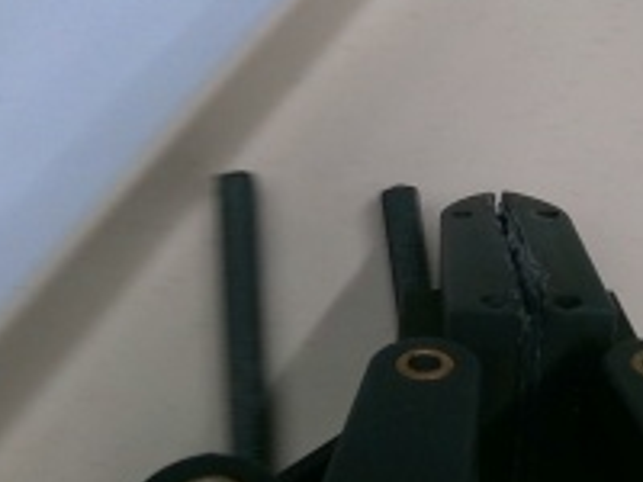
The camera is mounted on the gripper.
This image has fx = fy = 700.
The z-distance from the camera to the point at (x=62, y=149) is 13.9 cm.
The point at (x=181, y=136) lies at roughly 12.1 cm from the camera.
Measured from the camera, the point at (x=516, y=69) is 13.0 cm away.
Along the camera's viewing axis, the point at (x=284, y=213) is 12.5 cm out.
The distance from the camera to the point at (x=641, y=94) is 12.6 cm.
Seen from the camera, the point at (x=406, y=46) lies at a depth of 13.4 cm.
